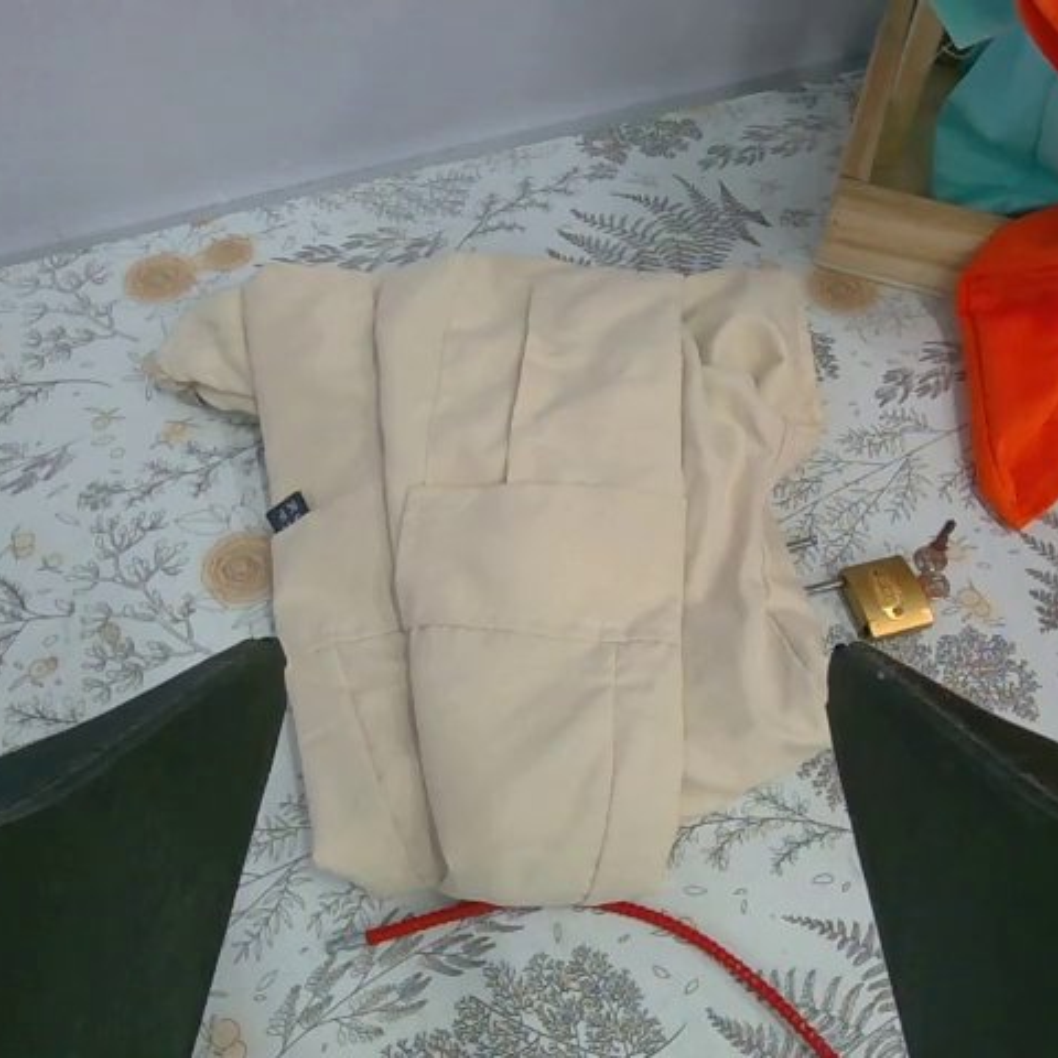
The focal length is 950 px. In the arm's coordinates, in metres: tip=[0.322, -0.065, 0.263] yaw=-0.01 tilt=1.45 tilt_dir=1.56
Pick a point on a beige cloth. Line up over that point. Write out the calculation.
Beige cloth: at (543, 417)
Going straight down, the gripper lands at: (559, 949)
Error right in the image ≈ -0.009 m
Error up in the image ≈ 0.207 m
Image right, in the arm's axes = (cos(yaw), sin(yaw)) = (cos(-0.01), sin(-0.01)) = (1.000, -0.010)
Image up, in the arm's axes = (-sin(yaw), cos(yaw)) = (0.010, 1.000)
Move = error right × image right + error up × image up = -0.009 × (1.000, -0.010) + 0.207 × (0.010, 1.000) = (-0.007, 0.207) m
Goal = tip + move = (0.322, -0.065) + (-0.007, 0.207) = (0.315, 0.142) m
Length of the move = √((-0.007)² + 0.207²) = 0.207 m
Lined up already (within 0.02 m)? 0.207 ≥ 0.02, so no
